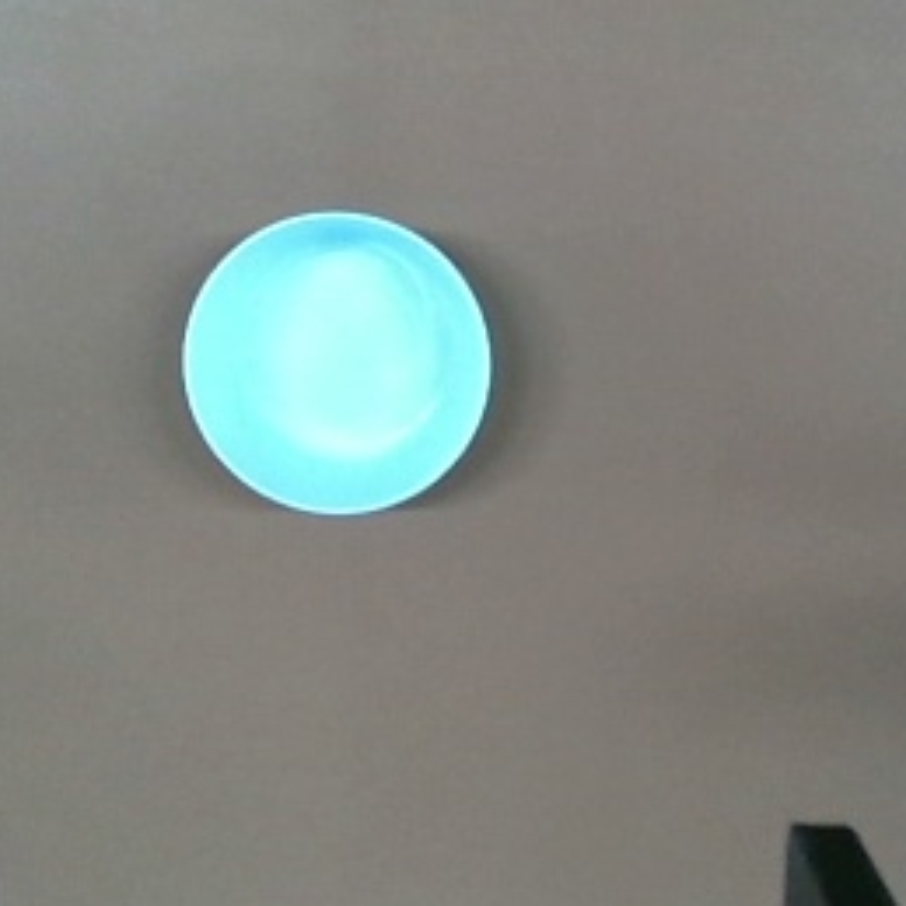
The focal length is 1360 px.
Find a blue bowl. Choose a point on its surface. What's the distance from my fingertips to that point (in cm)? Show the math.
Where the fingertips would meet: at (402, 855), depth ≈ 16.4 cm
Blue bowl: at (337, 369), depth ≈ 56.7 cm
Ahead = object depth − fingertip depth = 56.7 − 16.4 = 40.3 cm
Right of the fingertips ≈ -5.3 cm
Down from the fingertips ≈ -5.7 cm
Distance = √(ahead² + right² + down²) = √(40.3² + (-5.3)² + (-5.7)²) = 41.0 cm
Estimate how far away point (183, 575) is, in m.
0.587
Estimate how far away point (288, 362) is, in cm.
56.5
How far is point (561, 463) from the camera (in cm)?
57.6
